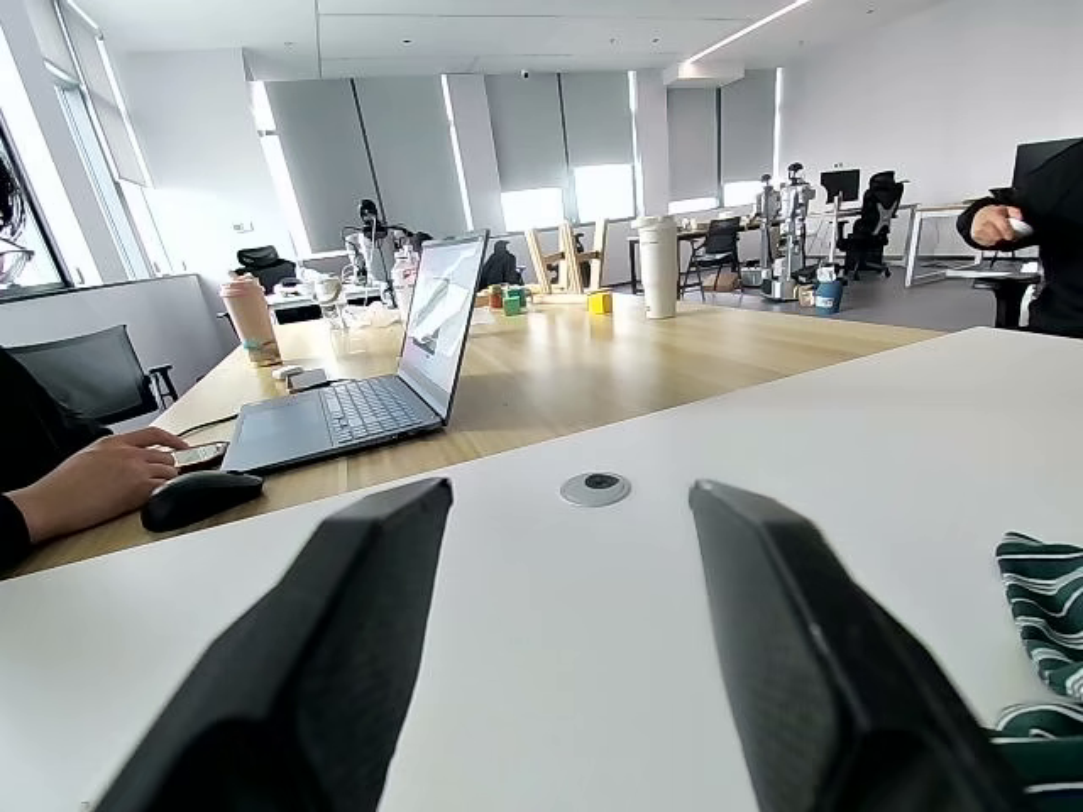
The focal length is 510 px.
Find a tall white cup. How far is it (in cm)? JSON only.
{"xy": [660, 261], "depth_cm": 107.1}
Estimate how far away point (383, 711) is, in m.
0.07
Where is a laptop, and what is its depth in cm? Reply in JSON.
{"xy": [340, 418], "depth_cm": 61.5}
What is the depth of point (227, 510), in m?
0.46
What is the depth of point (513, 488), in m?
0.41
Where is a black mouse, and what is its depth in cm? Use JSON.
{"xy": [197, 494], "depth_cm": 44.6}
